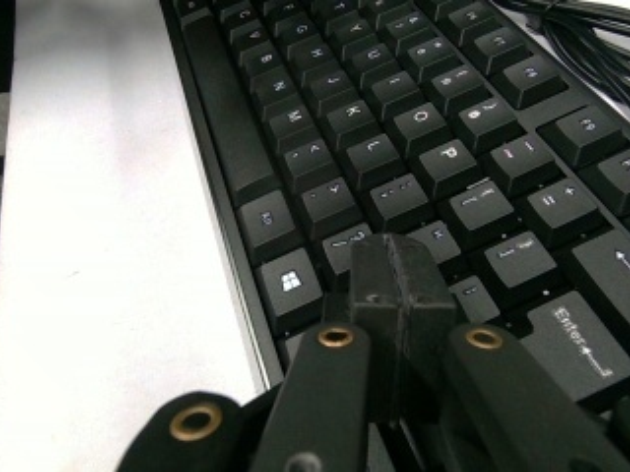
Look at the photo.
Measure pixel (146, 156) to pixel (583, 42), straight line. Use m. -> In the real scene, pixel (146, 156) and pixel (583, 42) are separated by 0.182 metres, point to point.
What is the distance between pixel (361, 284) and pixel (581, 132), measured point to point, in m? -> Pixel (581, 132) lies at a distance from pixel (361, 284) of about 0.093 metres.
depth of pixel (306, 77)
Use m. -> Judging by eye, pixel (306, 77) is 0.165 metres from the camera.
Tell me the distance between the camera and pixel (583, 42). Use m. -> From where the picture was taken, pixel (583, 42) is about 0.157 metres away.
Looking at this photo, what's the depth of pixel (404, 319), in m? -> Pixel (404, 319) sits 0.067 metres from the camera.
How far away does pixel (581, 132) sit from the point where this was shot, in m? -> The distance from the camera to pixel (581, 132) comes out to 0.121 metres.
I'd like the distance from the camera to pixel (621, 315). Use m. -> Along the camera's viewing axis, pixel (621, 315) is 0.094 metres out.
